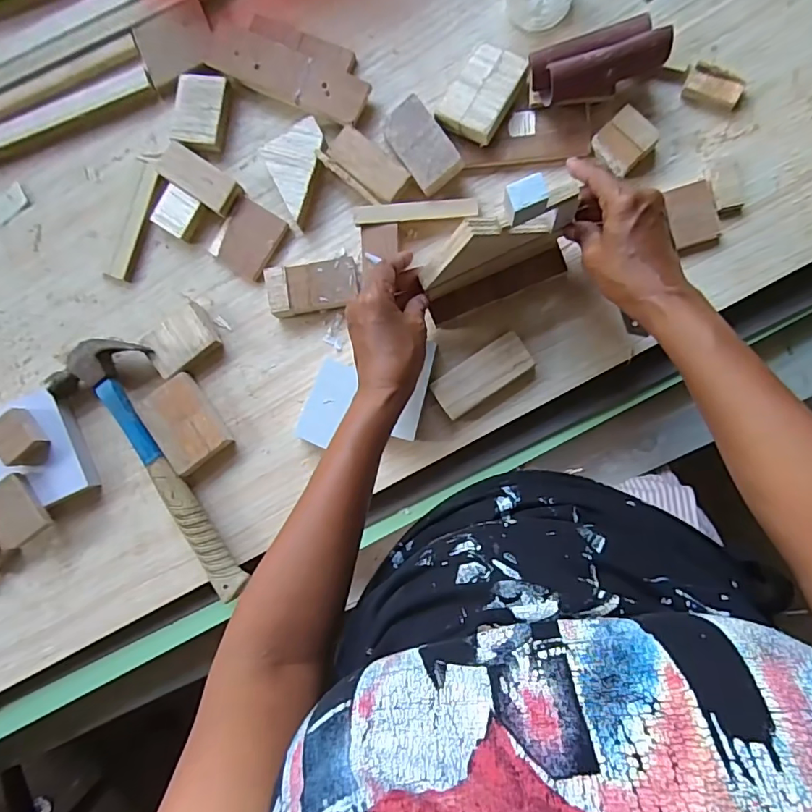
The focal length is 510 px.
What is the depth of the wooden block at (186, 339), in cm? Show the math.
Opposite edges: (150, 359), (211, 318)
Physical size: about 7.2 cm
Apparent size = sqrt((211 - 150)^2 + (359 - 318)^2) = 73 px
Distance = focal length * physical size / apparent size = 510 * 7.2 / 73 = 50.3 cm
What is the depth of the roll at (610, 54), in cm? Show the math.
Opposite edges: (530, 89), (673, 39)
Physical size: about 12.9 cm
Apparent size = sqrt((673 - 530)^2 + (89 - 39)^2) = 151 px
Distance = focal length * physical size / apparent size = 510 * 12.9 / 151 = 43.6 cm
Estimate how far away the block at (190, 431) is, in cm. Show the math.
Opposite edges: (158, 385), (209, 461)
Physical size: about 9.0 cm
Apparent size = sqrt((209 - 158)^2 + (461 - 385)^2) = 92 px
Distance = focal length * physical size / apparent size = 510 * 9.0 / 92 = 49.9 cm
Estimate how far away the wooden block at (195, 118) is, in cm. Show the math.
Opposite edges: (199, 73), (199, 151)
Physical size: about 7.6 cm
Apparent size = 151 - 73 = 78 px
Distance = focal length * physical size / apparent size = 510 * 7.6 / 78 = 49.7 cm
